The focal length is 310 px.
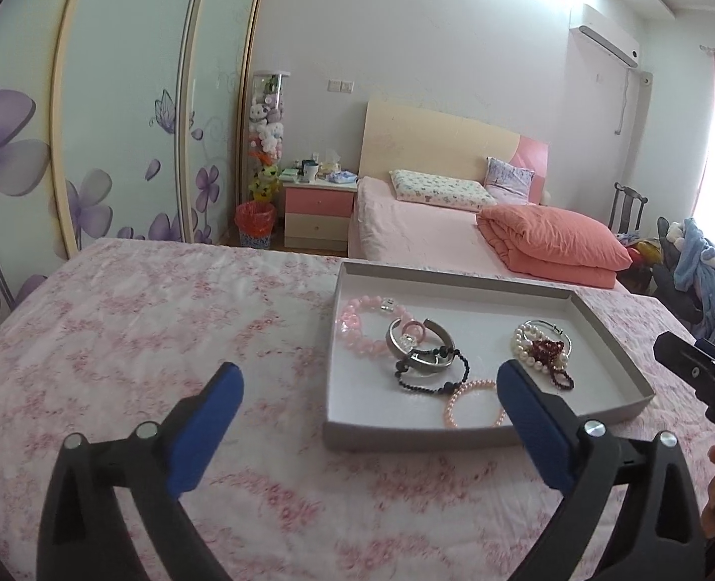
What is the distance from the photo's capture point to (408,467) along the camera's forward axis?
0.185 meters

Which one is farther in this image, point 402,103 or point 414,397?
point 402,103

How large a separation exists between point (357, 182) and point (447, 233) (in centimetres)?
86.9

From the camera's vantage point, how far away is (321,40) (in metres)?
1.605

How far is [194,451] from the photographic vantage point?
0.068 m

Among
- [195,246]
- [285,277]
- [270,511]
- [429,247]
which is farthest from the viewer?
[429,247]

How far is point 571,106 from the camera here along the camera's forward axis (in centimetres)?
180.7

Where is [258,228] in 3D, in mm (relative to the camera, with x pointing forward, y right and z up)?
(1855, -627, 387)

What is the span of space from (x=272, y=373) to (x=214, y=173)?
5.906 feet

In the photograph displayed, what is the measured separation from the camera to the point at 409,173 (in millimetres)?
1944

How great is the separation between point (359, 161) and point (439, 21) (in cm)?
126.7

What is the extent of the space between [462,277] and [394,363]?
15.2cm

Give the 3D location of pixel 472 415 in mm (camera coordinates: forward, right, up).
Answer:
(224, 92, -102)

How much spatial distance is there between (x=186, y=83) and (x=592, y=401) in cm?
166.7

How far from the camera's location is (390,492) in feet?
0.549

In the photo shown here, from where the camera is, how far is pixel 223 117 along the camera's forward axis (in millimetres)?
1580

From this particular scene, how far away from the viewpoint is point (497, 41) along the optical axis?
1573 millimetres

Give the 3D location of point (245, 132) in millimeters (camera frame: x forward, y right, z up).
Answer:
(1919, -818, 1125)

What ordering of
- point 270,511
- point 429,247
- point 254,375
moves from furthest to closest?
1. point 429,247
2. point 254,375
3. point 270,511

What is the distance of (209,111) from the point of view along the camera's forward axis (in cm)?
135.8

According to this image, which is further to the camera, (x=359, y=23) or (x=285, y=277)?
(x=359, y=23)

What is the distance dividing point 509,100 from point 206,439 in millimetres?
2602

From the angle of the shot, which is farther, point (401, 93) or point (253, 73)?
point (401, 93)
